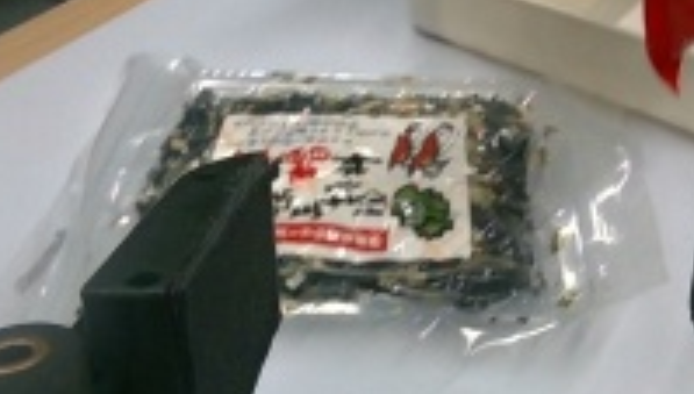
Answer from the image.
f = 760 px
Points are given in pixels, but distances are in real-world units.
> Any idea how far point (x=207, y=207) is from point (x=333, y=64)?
Roughly 362 mm
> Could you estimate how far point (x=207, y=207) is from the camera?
Roughly 94 mm
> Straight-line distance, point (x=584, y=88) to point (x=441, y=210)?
Roughly 133 mm
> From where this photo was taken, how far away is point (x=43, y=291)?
Roughly 332 mm
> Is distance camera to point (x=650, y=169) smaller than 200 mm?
No
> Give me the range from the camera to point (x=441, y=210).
Roughly 328 mm
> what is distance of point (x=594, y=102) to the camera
Roughly 398 mm
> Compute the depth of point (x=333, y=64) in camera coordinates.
Roughly 447 mm
